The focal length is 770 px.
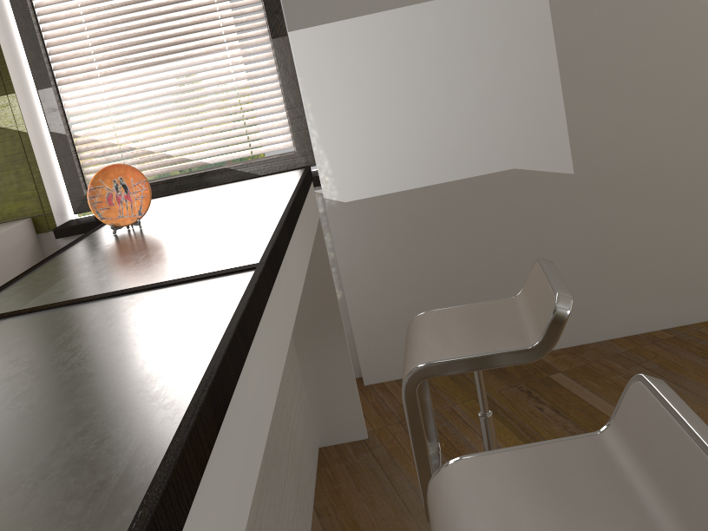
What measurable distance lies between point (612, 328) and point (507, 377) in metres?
0.59

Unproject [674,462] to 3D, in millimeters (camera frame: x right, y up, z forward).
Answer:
(477, -292, 1136)

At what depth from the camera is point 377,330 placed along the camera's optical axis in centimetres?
359

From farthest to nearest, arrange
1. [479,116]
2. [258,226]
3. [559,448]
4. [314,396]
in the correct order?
[479,116]
[314,396]
[258,226]
[559,448]

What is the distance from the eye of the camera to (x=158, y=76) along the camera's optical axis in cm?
361

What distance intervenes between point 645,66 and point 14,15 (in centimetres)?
280

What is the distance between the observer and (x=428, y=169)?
340 centimetres

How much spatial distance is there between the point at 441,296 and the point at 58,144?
193cm

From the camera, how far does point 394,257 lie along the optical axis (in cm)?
350

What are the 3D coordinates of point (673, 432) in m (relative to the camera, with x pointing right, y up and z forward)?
(0.49, -0.25, 1.16)

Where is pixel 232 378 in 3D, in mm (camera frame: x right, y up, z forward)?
(-160, -150, 1019)

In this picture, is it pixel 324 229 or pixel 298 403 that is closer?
pixel 298 403

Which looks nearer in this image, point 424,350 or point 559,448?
point 559,448

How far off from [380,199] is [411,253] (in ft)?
0.95

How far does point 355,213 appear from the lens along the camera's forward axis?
3.45 m

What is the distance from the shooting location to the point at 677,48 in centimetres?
327

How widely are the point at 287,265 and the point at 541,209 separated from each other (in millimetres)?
1951

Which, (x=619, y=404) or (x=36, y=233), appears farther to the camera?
(x=36, y=233)

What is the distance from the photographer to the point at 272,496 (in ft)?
6.86

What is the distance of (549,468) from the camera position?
131cm

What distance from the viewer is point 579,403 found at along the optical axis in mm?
3057

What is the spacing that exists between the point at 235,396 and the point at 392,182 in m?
2.46

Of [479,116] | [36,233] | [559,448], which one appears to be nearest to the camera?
[559,448]
